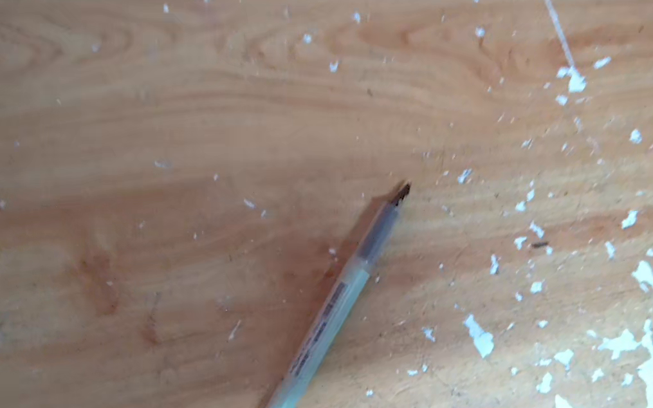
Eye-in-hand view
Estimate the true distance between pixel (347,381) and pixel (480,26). 18.3 cm.
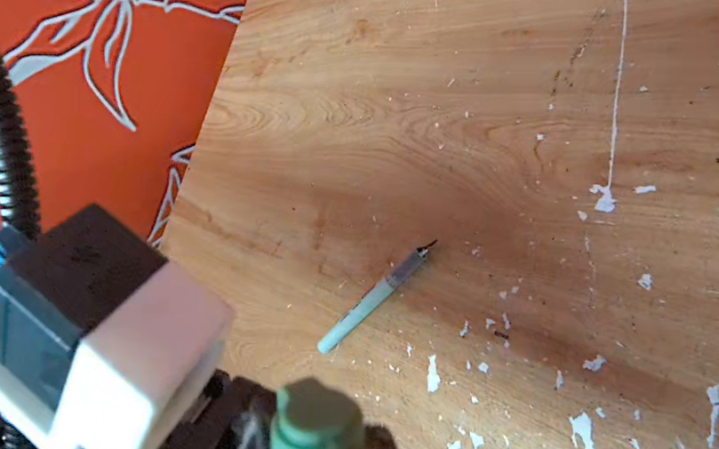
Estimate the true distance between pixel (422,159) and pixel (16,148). 33.8 cm.
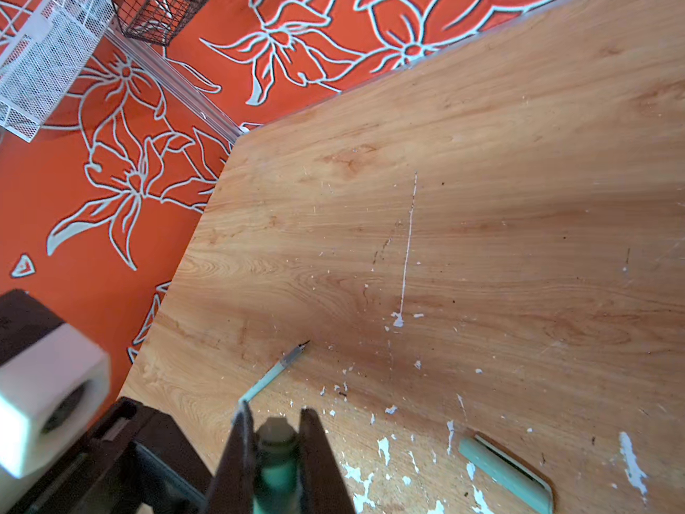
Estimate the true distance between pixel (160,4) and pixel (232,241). 43.0 cm.
